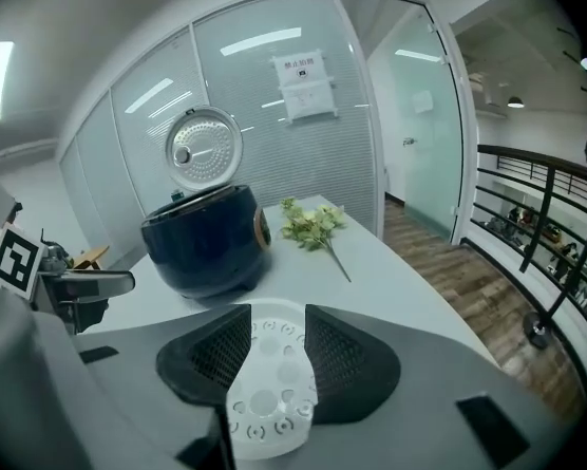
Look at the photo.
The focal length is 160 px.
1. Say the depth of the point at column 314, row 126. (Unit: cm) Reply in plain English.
Seen from the camera, the point at column 314, row 126 lies at a depth of 93.6 centimetres.
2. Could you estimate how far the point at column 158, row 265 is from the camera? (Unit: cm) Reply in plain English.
From where the picture was taken, the point at column 158, row 265 is about 25.2 centimetres away.
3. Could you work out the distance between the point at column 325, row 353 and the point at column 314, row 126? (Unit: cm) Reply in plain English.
The real-world distance between the point at column 325, row 353 and the point at column 314, row 126 is approximately 117.0 centimetres.
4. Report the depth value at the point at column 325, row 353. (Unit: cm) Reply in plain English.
The estimated depth of the point at column 325, row 353 from the camera is 8.4 centimetres.
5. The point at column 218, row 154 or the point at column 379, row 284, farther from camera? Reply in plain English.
Ranking the point at column 218, row 154 and the point at column 379, row 284 by depth, the farther comes out as the point at column 218, row 154.
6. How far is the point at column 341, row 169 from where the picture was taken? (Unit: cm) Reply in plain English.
From the look of it, the point at column 341, row 169 is 107.0 centimetres from the camera.
